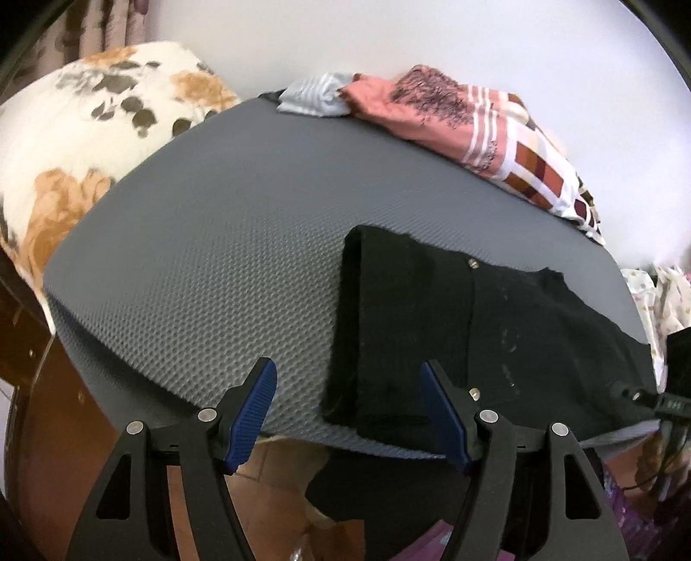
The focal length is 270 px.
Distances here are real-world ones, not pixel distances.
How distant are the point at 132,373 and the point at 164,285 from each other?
3.12 inches

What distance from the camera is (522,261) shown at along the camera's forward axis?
1.071 ft

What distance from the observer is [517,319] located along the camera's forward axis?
212 millimetres

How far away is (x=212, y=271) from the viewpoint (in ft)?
0.665

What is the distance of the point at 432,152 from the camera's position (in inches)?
18.48

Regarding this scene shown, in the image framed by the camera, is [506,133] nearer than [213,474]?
No

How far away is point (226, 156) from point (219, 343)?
27.5cm

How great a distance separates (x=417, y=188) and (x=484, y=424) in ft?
1.161

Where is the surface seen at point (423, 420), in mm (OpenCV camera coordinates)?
(47, 79, 144)

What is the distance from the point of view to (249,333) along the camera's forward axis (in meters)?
0.182

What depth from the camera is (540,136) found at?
1.354 ft

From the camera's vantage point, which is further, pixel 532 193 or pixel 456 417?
pixel 532 193

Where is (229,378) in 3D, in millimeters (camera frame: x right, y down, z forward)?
(-79, 59, 160)

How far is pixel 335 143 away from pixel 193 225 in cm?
27.7

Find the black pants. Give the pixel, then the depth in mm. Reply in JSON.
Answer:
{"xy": [454, 337], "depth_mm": 181}

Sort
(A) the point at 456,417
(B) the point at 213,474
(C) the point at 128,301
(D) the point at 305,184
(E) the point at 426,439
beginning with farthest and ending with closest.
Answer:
(D) the point at 305,184 > (C) the point at 128,301 > (E) the point at 426,439 > (A) the point at 456,417 > (B) the point at 213,474

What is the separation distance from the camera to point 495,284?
0.214 meters

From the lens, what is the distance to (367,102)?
16.51 inches
